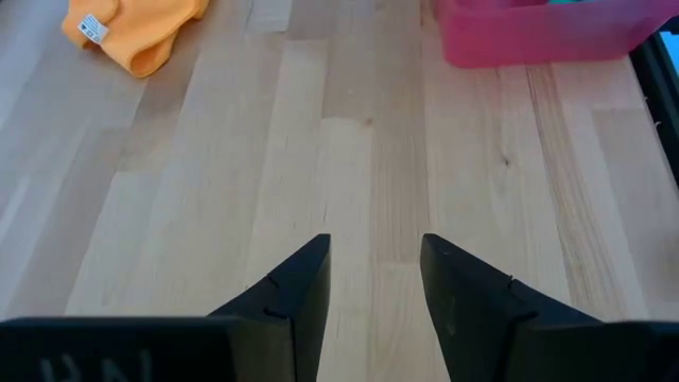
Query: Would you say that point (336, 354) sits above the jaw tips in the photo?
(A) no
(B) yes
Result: (A)
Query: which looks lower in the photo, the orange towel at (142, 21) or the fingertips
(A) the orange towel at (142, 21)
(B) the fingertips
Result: (B)
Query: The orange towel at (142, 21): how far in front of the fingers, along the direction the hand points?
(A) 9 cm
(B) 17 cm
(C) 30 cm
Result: (C)
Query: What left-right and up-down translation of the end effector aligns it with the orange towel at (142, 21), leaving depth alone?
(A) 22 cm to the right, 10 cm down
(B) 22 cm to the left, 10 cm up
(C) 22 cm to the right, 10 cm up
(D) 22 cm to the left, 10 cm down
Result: (B)
